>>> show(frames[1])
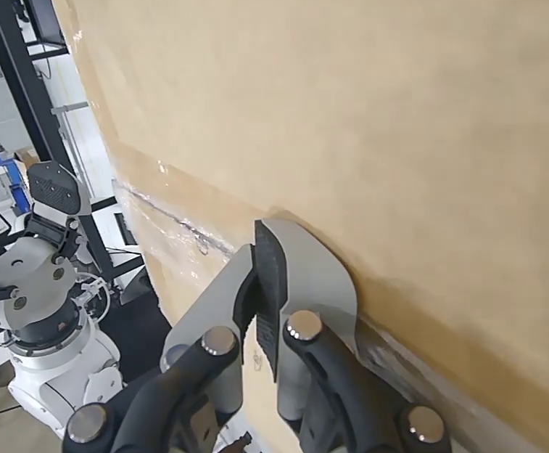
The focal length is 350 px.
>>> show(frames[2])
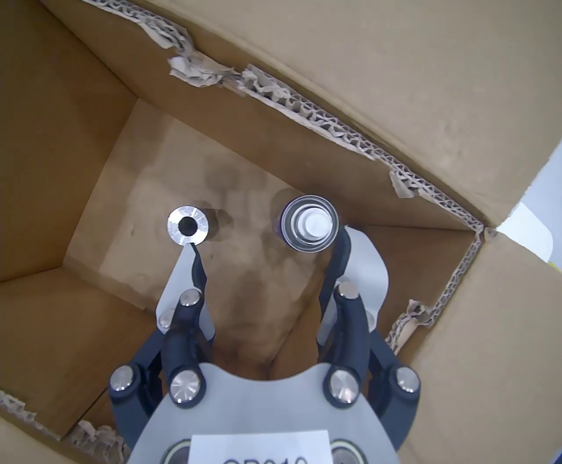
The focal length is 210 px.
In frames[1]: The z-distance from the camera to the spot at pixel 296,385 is 8.3 cm.
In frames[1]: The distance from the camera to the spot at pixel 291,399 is 8.5 cm.
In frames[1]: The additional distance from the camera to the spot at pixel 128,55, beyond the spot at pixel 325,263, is 4.2 cm.
